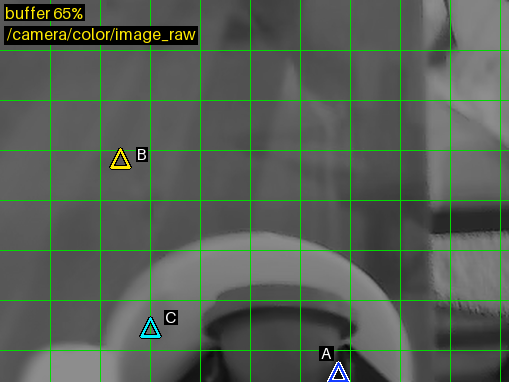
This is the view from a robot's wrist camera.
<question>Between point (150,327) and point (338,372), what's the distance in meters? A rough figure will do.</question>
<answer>0.09 metres</answer>
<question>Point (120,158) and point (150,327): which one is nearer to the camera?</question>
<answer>point (150,327)</answer>
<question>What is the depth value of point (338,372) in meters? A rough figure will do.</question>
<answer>0.11 metres</answer>
